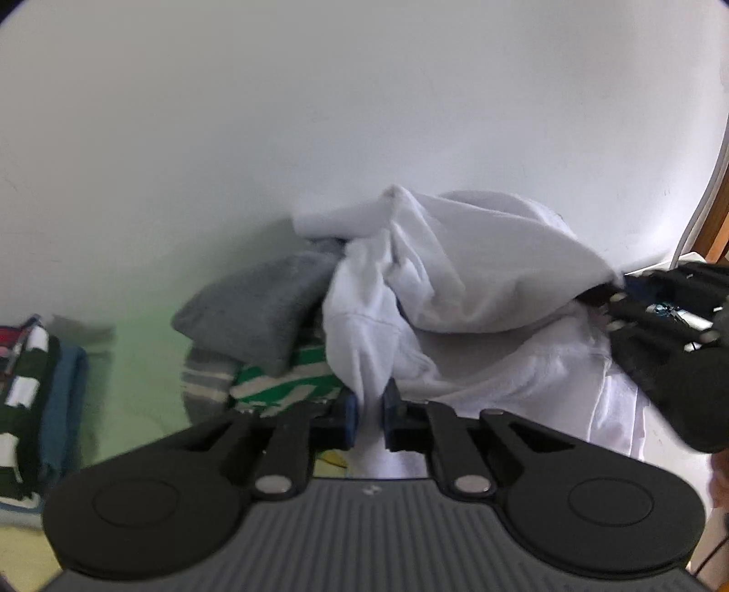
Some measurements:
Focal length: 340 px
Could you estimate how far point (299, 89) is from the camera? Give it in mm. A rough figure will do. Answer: 224 millimetres
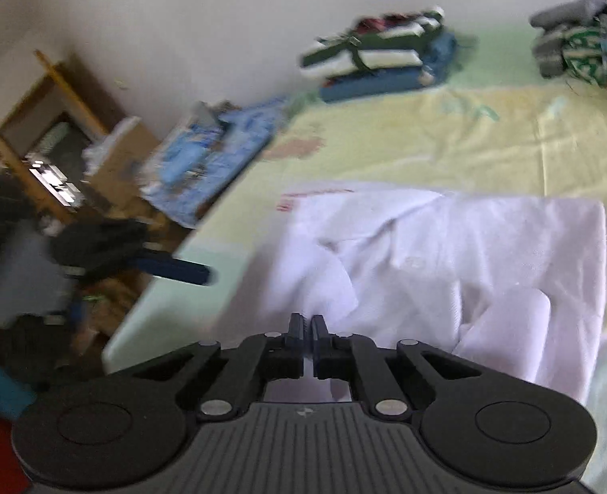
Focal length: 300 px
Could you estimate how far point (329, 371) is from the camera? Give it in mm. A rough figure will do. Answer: 89 millimetres
